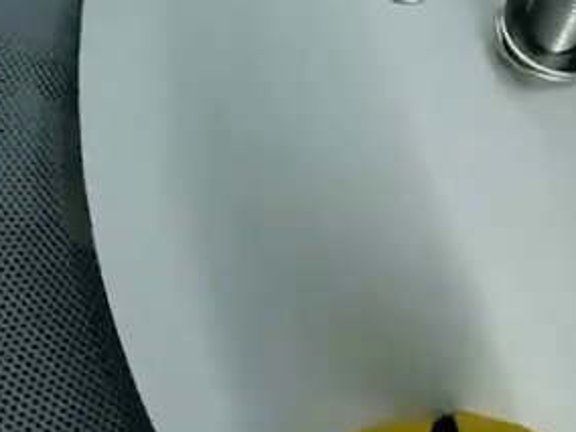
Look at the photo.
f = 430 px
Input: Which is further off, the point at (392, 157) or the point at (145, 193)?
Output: the point at (145, 193)
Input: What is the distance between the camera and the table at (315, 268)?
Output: 13.4 cm
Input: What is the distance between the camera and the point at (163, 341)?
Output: 14.7 cm
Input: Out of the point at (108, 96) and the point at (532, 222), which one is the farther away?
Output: the point at (108, 96)
